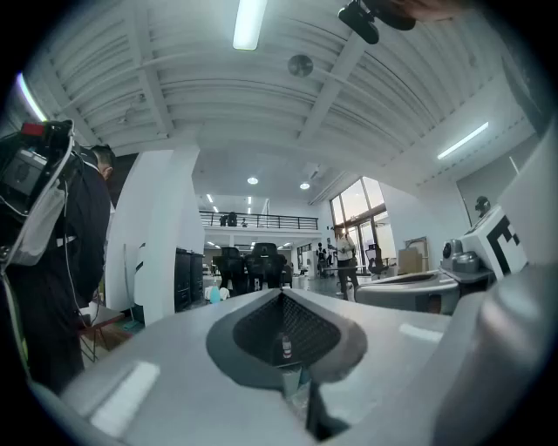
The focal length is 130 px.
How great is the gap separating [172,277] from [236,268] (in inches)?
37.78

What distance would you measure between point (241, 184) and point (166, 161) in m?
5.26

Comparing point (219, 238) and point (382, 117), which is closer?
point (382, 117)

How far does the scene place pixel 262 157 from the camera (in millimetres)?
5216

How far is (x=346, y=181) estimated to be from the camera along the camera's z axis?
222.63 inches

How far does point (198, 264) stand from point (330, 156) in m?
2.90

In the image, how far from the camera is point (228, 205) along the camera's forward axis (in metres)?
7.31

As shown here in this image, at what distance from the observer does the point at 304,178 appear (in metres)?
6.23

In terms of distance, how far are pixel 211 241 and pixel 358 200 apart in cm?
766.5

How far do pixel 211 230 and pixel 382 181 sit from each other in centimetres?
669.2

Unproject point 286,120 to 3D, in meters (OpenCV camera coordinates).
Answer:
(0.078, -1.326, 1.436)

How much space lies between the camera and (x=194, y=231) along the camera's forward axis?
3.26m

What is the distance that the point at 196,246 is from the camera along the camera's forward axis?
328.8cm

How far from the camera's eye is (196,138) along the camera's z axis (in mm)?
1361

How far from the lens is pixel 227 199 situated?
7.31 meters

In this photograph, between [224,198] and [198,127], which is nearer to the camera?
[198,127]

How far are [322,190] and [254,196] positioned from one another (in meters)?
3.81

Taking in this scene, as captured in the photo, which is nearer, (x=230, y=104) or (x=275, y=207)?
(x=230, y=104)

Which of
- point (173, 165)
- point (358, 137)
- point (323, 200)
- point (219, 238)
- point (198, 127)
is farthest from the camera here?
point (323, 200)

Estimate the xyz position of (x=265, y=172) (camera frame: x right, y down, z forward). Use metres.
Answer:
(-0.709, -2.424, 6.022)

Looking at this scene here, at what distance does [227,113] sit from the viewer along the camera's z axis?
1.30 metres

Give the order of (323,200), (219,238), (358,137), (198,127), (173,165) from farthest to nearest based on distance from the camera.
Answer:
(323,200) > (219,238) > (358,137) > (198,127) > (173,165)

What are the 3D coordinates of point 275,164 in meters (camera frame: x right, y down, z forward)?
(-0.194, -2.638, 5.531)
